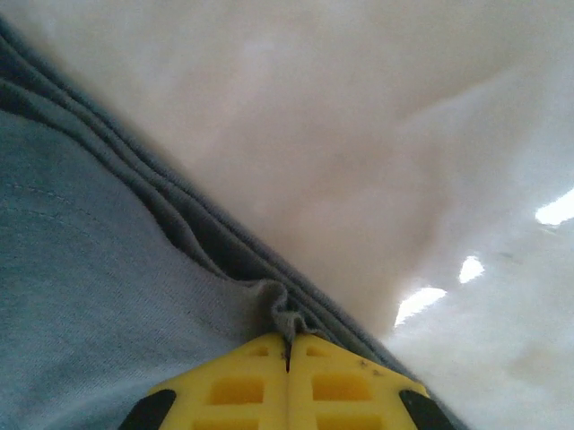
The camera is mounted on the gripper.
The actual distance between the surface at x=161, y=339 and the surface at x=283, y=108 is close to 7.1 cm.
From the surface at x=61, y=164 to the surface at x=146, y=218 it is 2.5 cm.
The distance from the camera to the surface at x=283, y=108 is 7.5 cm.
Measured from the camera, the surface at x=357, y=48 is 6.8 cm away.
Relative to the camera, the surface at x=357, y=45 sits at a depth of 6.7 cm.
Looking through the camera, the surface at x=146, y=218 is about 9.0 cm away.
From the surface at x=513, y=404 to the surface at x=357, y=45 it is 9.8 cm.
